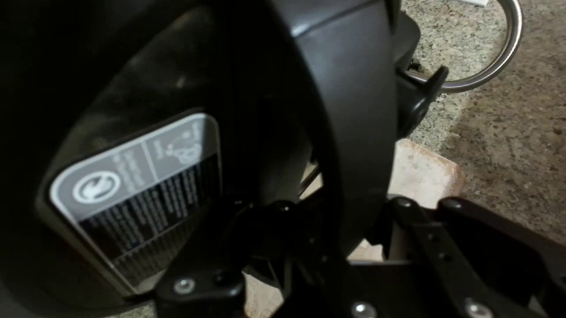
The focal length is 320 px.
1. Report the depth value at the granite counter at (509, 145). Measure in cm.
Somewhere near 58.7 centimetres.
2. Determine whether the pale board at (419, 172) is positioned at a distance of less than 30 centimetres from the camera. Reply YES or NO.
NO
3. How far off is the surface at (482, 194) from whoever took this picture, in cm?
About 54.6 centimetres.
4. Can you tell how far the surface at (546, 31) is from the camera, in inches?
The camera is 28.9 inches from the surface at (546, 31).
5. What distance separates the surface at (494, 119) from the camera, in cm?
It's about 62.2 centimetres away.
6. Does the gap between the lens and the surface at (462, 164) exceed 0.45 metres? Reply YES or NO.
YES
